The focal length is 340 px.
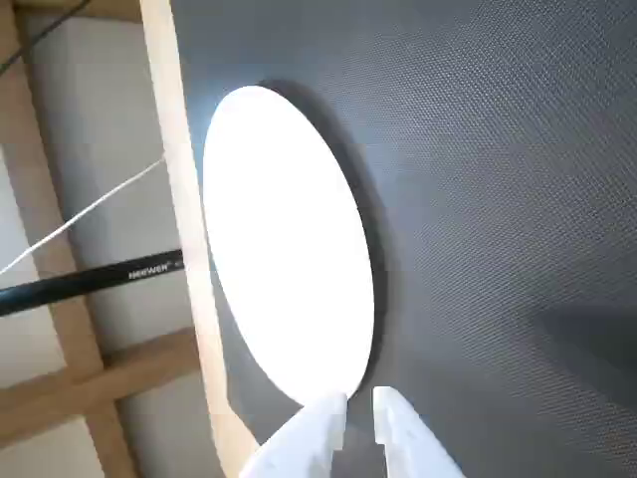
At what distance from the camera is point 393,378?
5.49 inches

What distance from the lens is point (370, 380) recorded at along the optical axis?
0.499ft

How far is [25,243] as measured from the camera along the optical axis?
26.10 inches

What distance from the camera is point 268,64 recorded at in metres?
0.144

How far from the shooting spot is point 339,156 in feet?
0.416

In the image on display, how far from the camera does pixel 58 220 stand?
687mm

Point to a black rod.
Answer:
(91, 280)
